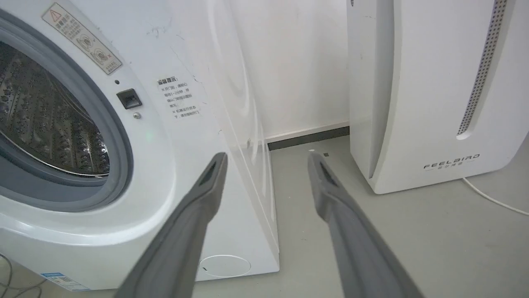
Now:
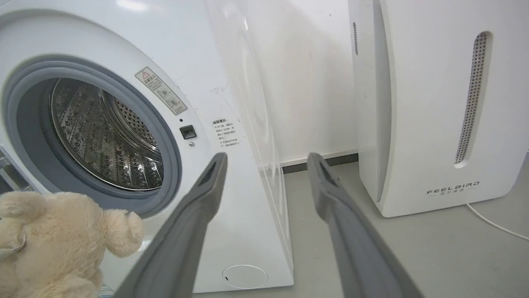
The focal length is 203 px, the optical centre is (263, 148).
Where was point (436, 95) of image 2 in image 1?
[446, 53]
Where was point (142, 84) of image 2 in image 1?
[54, 30]
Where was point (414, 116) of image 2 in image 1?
[419, 79]
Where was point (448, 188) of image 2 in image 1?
[446, 162]
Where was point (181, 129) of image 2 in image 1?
[119, 95]
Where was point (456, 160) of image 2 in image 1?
[458, 131]
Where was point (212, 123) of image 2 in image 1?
[157, 84]
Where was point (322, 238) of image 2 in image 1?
[311, 218]
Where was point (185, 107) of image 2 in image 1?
[119, 63]
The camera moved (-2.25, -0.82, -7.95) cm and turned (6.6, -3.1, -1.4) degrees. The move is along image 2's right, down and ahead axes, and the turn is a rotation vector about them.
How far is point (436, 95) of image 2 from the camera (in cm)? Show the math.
Match in image 1: (446, 53)
Lens distortion: too large to triangulate
Estimated depth: about 42.4 cm
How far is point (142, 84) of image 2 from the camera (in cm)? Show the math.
Match in image 1: (54, 30)
Lens distortion: too large to triangulate
Estimated depth: about 30.4 cm
